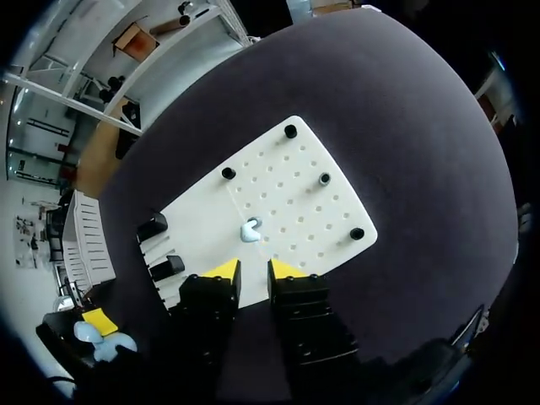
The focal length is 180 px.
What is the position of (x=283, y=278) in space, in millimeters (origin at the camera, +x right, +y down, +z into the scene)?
(12, 43, 86)

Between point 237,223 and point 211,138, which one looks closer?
point 237,223

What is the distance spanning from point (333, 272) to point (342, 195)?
3.08 inches

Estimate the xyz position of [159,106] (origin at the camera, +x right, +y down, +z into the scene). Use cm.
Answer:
(-84.6, -76.1, 119.0)

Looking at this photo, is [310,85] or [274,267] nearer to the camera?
[274,267]

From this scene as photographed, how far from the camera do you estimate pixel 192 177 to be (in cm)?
22.4

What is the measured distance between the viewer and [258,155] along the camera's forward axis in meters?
0.19

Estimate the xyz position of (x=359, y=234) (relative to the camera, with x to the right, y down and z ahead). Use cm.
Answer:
(9.0, 3.4, 14.1)

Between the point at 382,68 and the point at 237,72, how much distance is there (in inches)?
8.75

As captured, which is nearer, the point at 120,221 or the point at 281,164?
the point at 281,164

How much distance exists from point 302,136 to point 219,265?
0.17 m

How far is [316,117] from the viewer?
7.19 inches

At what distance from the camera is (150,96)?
126.5 cm

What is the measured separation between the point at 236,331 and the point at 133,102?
2010 millimetres

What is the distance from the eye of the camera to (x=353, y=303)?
0.481 feet

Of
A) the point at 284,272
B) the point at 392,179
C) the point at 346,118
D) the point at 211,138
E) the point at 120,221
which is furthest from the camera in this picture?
the point at 120,221

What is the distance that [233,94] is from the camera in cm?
22.3

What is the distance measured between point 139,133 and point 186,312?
1.61 m

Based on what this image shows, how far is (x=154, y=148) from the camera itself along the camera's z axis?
260 millimetres

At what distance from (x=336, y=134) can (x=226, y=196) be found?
14.0cm

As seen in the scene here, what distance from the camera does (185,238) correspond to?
20.9cm

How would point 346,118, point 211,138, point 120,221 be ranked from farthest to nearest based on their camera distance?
1. point 120,221
2. point 211,138
3. point 346,118

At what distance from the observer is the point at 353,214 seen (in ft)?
0.51
